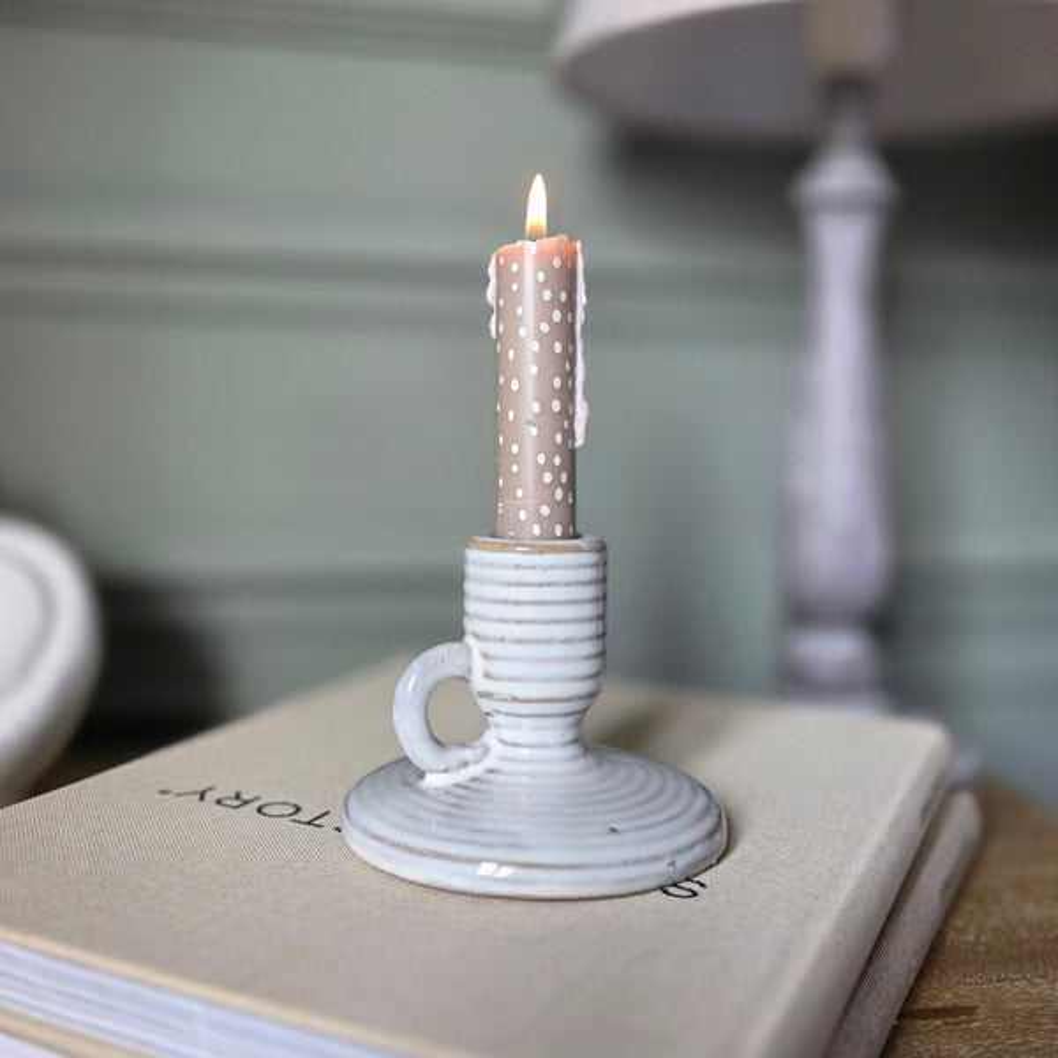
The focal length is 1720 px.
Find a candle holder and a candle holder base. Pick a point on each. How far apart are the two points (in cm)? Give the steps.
Candle holder: pixel (529, 752), depth: about 46.2 cm
Candle holder base: pixel (540, 829), depth: about 43.6 cm
Difference in the image plane: about 1.6 cm
Depth difference = 46.2 - 43.6 = 2.6 cm
Distance = sqrt(difference in the image plane^2 + depth difference^2) = sqrt(1.6^2 + 2.6^2) = 3.1 cm
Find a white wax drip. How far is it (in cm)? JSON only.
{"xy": [581, 353], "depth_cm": 46.6}
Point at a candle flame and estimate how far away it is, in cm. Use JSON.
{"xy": [536, 208], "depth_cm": 47.2}
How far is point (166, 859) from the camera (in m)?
0.447
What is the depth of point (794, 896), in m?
0.432
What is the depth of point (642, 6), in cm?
60.0
